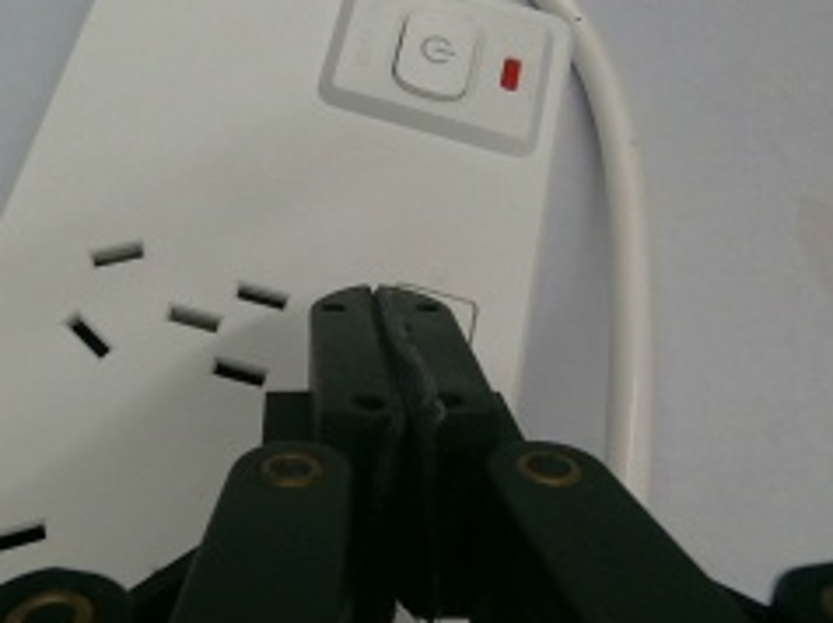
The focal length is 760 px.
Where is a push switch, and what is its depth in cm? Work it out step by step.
Position in the image: (435, 61)
Edge pixels: (402, 45), (470, 62)
Size in pixels = sqrt((470 - 402)^2 + (62 - 45)^2) = 70 px
True size: about 1.2 cm
Distance = focal length * true size / size in pixels = 760 * 1.2 / 70 = 13.0 cm
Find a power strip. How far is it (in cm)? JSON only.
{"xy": [281, 278], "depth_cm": 12.0}
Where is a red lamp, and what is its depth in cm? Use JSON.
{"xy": [512, 75], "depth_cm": 13.4}
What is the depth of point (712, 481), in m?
0.142
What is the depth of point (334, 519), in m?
0.067
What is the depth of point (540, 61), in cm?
13.6
